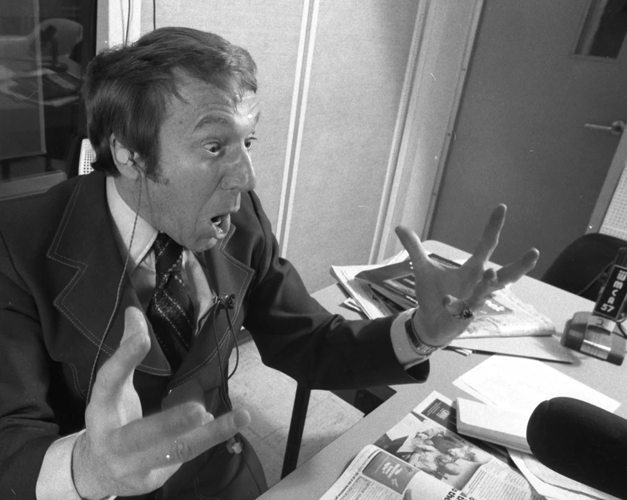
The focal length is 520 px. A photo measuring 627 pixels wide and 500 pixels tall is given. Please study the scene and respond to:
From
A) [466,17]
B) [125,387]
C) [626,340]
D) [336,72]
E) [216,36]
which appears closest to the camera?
[125,387]

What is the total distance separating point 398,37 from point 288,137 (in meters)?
0.80

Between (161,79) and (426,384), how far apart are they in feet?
2.54

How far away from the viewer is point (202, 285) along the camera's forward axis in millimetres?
985

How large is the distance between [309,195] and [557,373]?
4.73 feet

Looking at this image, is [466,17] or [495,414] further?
[466,17]

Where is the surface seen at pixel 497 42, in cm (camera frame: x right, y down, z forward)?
(99, -111, 277)

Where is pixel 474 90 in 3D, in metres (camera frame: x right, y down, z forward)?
(0.90, -0.90, 2.90)

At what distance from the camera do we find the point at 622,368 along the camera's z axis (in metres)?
1.23

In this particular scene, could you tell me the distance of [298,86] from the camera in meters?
2.08

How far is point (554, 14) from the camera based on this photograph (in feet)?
8.60

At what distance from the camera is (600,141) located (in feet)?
8.78

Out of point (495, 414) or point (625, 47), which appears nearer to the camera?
point (495, 414)

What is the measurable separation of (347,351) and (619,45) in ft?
7.91

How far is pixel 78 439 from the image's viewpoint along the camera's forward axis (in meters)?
0.64

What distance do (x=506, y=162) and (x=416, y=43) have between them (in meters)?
0.86

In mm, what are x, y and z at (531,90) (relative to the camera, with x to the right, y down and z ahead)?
(1151, -847, 2736)

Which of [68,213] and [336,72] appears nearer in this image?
[68,213]

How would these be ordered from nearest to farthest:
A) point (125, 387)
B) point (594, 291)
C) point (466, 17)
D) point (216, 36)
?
point (125, 387) < point (216, 36) < point (594, 291) < point (466, 17)

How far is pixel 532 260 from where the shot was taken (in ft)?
2.86

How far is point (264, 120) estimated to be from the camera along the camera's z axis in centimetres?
202

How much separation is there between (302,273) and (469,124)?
4.32 ft

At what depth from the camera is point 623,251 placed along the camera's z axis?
1319 millimetres
